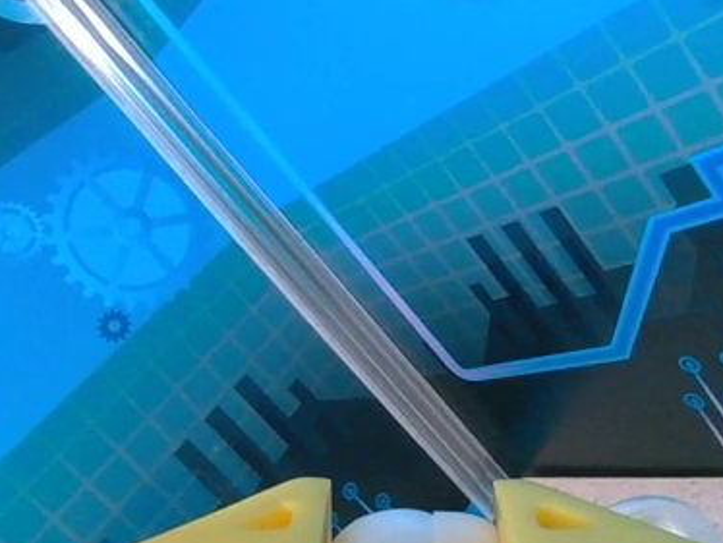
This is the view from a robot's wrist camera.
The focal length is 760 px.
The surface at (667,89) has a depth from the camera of 17.9 inches.
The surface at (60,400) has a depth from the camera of 26.8 inches.
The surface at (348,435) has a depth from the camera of 32.6 inches.
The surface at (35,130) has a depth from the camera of 28.1 inches.
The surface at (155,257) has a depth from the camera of 29.6 inches.
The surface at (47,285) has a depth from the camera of 27.3 inches.
